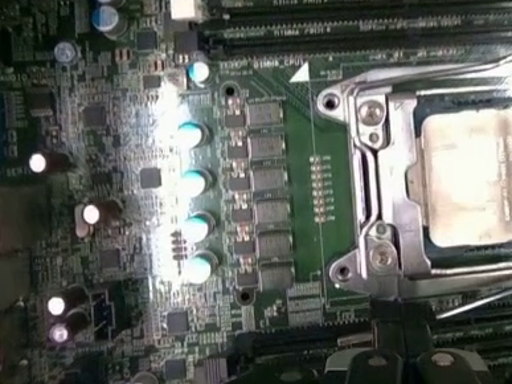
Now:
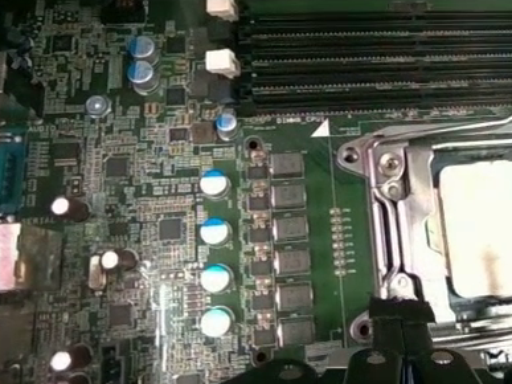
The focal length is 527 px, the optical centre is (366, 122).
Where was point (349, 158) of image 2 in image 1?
[330, 104]
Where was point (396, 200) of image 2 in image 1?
[376, 150]
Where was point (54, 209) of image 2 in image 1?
[32, 166]
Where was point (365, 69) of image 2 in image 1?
[348, 6]
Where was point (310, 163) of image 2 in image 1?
[289, 110]
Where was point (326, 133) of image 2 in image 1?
[305, 77]
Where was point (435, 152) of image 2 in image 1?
[419, 99]
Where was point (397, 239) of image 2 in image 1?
[376, 189]
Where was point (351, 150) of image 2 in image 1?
[331, 96]
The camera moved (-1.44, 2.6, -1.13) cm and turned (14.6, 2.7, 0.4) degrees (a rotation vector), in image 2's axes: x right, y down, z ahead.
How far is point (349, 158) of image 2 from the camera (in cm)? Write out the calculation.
Same point in image 1: (330, 104)
Lens distortion: small
Corrected for the turn = (330, 104) rotated by (-14.6, -2.7, -0.4) degrees = (304, 241)
Parallax in y = 241 - 158 = 83 px
Pixels from centre = 241 - 122 = 119 px
Depth = (focal length × move down - pixels from centre × move ahead) / parallax = (527 × 2.6 - 119 × (-1.13)) / 83 = (1370.2 - (-134.47)) / 83 = 1504.67 / 83 = 18.1 cm
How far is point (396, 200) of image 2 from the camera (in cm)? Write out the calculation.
Same point in image 1: (376, 150)
Lens distortion: small
Corrected for the turn = (376, 150) rotated by (-14.6, -2.7, -0.4) degrees = (352, 290)
Parallax in y = 290 - 200 = 90 px
Pixels from centre = 290 - 122 = 168 px
Depth = (focal length × move down - pixels from centre × move ahead) / parallax = (527 × 2.6 - 168 × (-1.13)) / 90 = (1370.2 - (-189.84)) / 90 = 1560.04 / 90 = 17.3 cm
